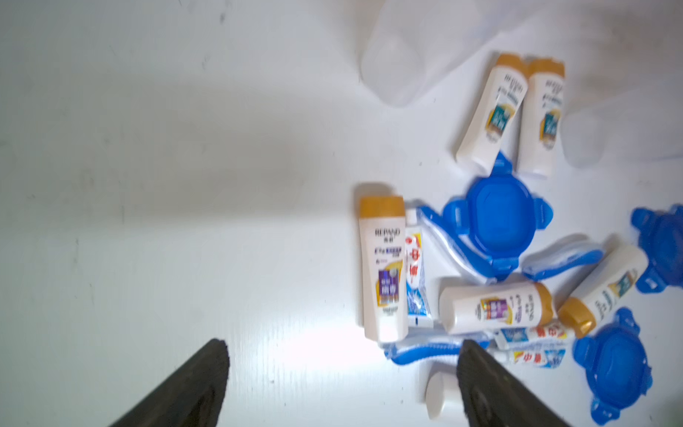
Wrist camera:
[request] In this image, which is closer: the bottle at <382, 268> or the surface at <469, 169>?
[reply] The bottle at <382, 268>.
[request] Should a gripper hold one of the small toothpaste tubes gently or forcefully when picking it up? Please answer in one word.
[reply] Gently
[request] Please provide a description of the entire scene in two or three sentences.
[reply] Several white bottles with orange or gold caps lie on a white surface, together with small tubes of toothpaste, toothbrushes in clear and blue packaging, and blue lid-like objects with tabs. Translucent containers are visible towards the upper right, and much of the left side of the surface is empty. The dark tips of a gripper appear at the bottom edge.
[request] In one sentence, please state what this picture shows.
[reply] The picture shows a gripper above a white surface on which white toiletry bottles, small toothpaste tubes, toothbrushes and blue lid-like objects are scattered.
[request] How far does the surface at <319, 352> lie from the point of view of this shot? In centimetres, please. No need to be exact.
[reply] Maybe 22 centimeters.
